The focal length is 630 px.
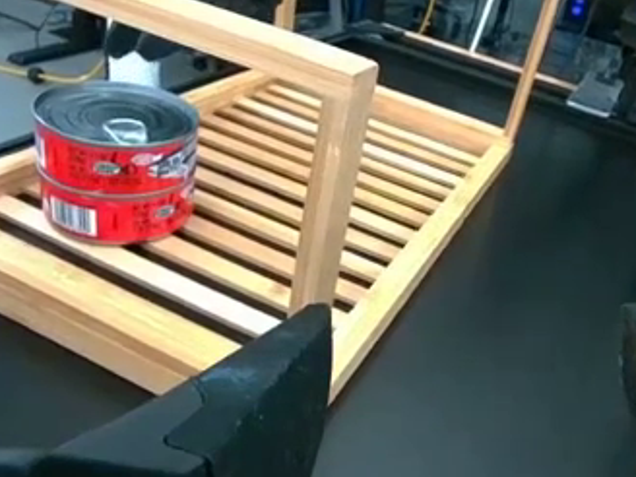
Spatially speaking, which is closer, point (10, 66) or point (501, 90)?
point (501, 90)

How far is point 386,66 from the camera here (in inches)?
29.08

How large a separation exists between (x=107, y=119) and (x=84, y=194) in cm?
4.3

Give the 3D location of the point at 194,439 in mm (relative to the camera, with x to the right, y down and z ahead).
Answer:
(-13, 21, 68)

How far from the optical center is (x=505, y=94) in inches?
28.46

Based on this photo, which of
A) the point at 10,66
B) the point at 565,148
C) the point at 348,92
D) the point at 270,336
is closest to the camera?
the point at 270,336

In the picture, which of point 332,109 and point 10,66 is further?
point 10,66

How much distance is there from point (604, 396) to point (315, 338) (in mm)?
278

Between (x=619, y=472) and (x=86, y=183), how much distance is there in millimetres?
299

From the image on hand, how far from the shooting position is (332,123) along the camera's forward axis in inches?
7.55

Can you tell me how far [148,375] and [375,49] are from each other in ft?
1.953

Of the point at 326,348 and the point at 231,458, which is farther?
the point at 326,348

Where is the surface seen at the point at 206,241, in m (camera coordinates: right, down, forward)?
(-0.064, 0.002, 0.387)

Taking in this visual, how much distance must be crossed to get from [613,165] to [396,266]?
34.9 cm

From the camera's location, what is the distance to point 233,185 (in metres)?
0.444

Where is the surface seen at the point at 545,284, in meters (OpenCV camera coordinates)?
(0.152, 0.031, 0.404)

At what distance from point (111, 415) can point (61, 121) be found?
0.503 ft

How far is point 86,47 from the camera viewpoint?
9.221 feet

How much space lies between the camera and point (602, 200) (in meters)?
0.524

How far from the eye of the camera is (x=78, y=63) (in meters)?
2.676

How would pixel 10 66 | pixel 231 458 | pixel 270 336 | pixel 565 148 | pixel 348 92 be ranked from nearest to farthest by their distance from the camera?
1. pixel 231 458
2. pixel 270 336
3. pixel 348 92
4. pixel 565 148
5. pixel 10 66

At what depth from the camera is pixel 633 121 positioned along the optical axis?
2.184 ft

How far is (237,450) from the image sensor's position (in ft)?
0.247
